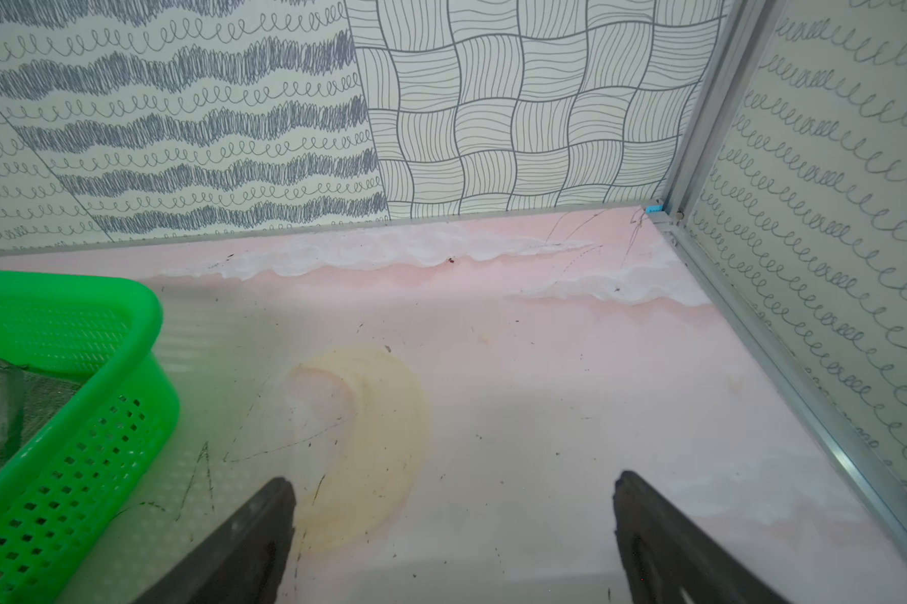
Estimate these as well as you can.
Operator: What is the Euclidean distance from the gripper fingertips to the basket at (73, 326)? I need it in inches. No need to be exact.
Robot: 14
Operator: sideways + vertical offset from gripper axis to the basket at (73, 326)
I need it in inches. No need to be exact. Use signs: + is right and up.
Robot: -12, -2
